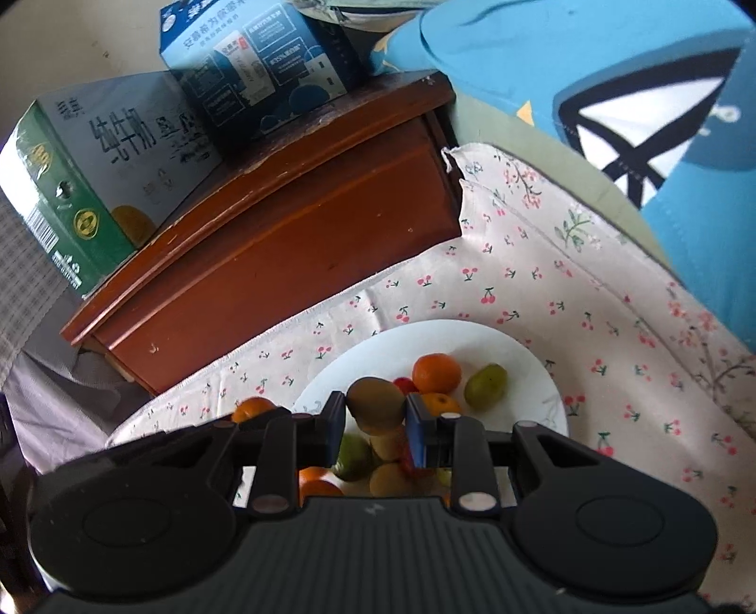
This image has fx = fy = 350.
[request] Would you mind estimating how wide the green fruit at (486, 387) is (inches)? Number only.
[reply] 1.2
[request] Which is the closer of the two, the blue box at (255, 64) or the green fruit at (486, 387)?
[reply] green fruit
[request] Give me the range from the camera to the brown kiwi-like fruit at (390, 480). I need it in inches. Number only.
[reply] 7.3
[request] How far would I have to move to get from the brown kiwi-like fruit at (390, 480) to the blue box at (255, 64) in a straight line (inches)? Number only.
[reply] 20.0
